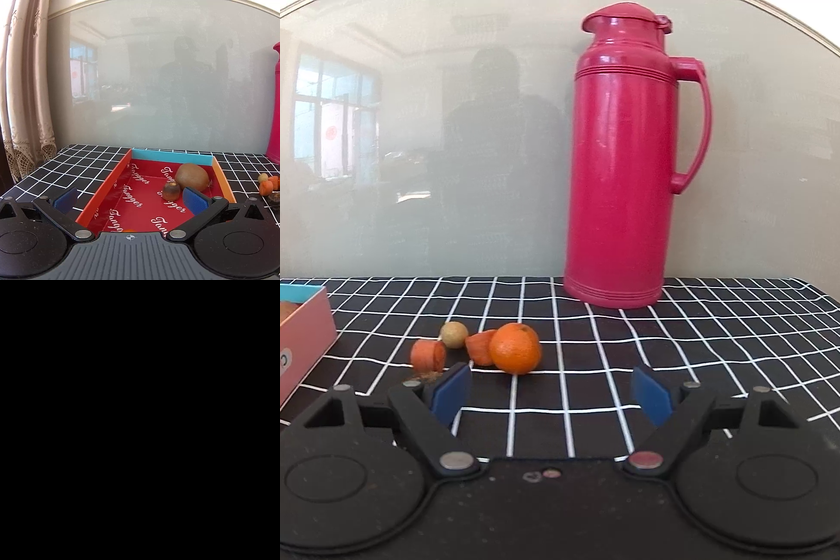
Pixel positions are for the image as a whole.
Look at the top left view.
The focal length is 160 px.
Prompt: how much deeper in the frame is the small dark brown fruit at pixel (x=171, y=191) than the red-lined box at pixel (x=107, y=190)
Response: 3.6 cm

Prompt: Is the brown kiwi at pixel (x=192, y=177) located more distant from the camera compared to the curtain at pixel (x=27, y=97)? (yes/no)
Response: No

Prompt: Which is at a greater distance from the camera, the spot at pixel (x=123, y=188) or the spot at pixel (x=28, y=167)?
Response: The spot at pixel (x=28, y=167)

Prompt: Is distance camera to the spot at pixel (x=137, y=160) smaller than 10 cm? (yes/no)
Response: No

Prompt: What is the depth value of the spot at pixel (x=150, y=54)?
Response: 45.4 cm

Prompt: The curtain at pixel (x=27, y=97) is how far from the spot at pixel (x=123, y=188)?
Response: 48.6 cm

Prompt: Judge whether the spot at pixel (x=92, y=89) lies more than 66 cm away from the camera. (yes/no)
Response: No

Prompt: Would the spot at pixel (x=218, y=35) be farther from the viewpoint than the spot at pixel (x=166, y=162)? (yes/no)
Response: Yes

